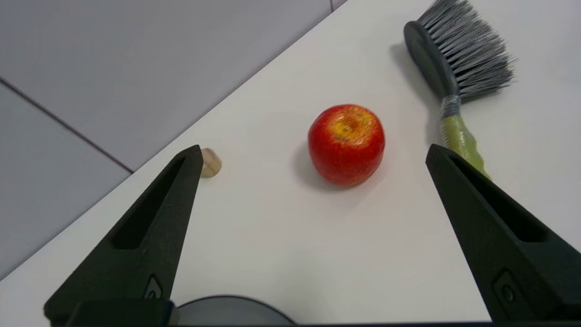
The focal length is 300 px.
Query: Quick one: point (431,290) or the brush at (451,84), which is farther out from the camera? Reply in plain English.
Result: Of the two, the brush at (451,84) and point (431,290), the farther is the brush at (451,84).
Query: The apple at (346,144) closer than 18 cm to the lens? Answer yes or no.
Result: No
Query: Could you figure out which of point (512,302) and point (58,95) is farther away? Reply in plain English.
Result: Of point (512,302) and point (58,95), the one farther from the camera is point (58,95).
Query: Tell me the distance from the camera to point (141,27). I need it in cm. Reply in plain English.
Result: The camera is separated from point (141,27) by 33.6 cm.
